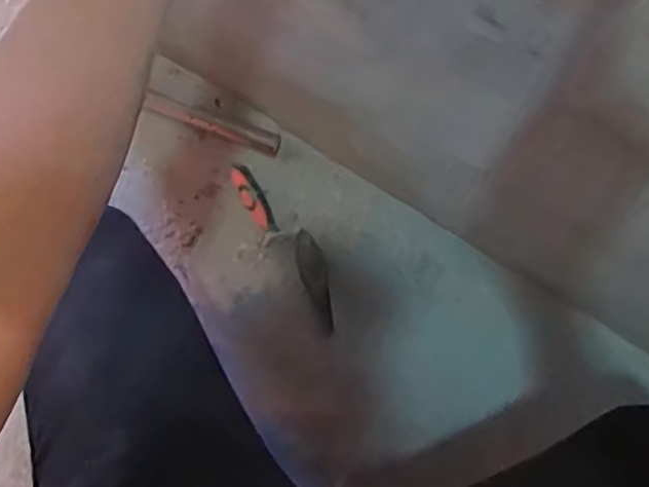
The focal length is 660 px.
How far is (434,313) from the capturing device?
921mm

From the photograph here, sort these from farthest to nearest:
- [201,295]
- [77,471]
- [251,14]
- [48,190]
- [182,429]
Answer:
1. [201,295]
2. [251,14]
3. [182,429]
4. [77,471]
5. [48,190]

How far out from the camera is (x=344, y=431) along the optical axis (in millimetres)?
855

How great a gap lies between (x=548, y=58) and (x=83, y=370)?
0.448 metres

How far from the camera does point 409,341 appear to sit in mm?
921

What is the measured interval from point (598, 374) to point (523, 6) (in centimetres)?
60.5

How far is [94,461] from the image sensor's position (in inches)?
20.34

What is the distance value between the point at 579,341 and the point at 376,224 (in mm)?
328

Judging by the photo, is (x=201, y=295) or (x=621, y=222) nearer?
(x=621, y=222)

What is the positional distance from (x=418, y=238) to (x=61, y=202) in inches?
26.63

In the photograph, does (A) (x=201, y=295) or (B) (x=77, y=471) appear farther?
(A) (x=201, y=295)

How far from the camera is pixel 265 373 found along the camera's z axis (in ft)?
2.929

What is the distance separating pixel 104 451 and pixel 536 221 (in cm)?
49.7

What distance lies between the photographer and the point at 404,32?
58.4cm

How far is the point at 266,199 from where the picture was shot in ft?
3.010

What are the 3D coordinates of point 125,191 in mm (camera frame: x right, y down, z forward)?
(-275, -72, 896)

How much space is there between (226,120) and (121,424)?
0.523 meters

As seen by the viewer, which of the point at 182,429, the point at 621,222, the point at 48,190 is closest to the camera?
the point at 48,190

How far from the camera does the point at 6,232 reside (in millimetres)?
283

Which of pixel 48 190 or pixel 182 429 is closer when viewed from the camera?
pixel 48 190

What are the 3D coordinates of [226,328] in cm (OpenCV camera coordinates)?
(-13.6, 11.7, 90.5)

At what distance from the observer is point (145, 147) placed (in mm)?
917

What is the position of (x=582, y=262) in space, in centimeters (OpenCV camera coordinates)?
(27.3, 2.0, 71.5)
